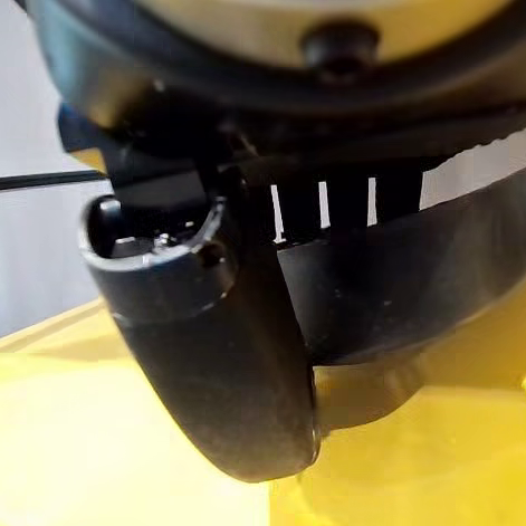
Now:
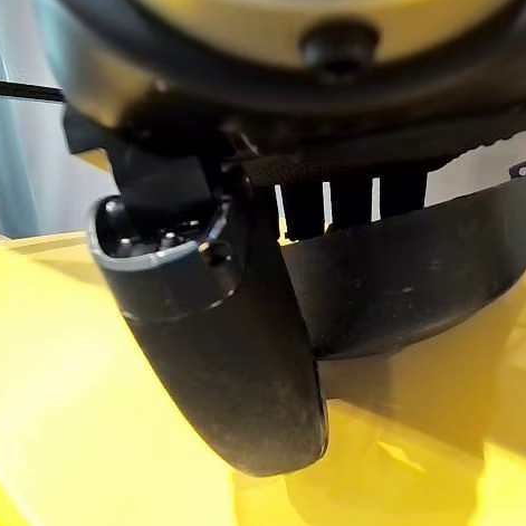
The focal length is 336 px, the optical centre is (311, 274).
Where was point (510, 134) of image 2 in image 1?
on the gripper
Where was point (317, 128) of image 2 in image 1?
on the gripper
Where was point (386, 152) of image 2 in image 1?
on the gripper
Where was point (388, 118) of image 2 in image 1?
on the gripper
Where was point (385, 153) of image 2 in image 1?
on the gripper
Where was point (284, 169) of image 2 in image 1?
on the gripper
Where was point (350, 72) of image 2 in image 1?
on the gripper
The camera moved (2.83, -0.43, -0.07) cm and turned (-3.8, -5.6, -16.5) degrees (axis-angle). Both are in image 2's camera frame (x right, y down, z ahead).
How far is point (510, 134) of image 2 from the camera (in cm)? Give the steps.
Match in image 1: it moves with the camera, so can't triangulate
Estimated depth: about 6.2 cm
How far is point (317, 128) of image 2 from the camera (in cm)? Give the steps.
Match in image 1: it moves with the camera, so can't triangulate
Estimated depth: about 5.5 cm
